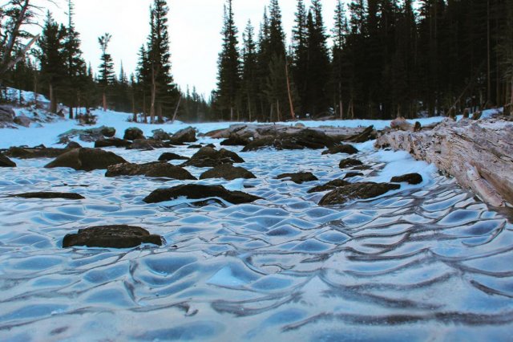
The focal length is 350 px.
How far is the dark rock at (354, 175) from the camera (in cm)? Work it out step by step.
Edge pixels: (343, 177), (363, 174)
True size ≈ 39.2 cm
Size in pixels = √((363 - 343)² + (177 - 174)²) = 20 px
Distance from the camera = focal length · true size / size in pixels = 350 · 39.2 / 20 = 686.0 cm
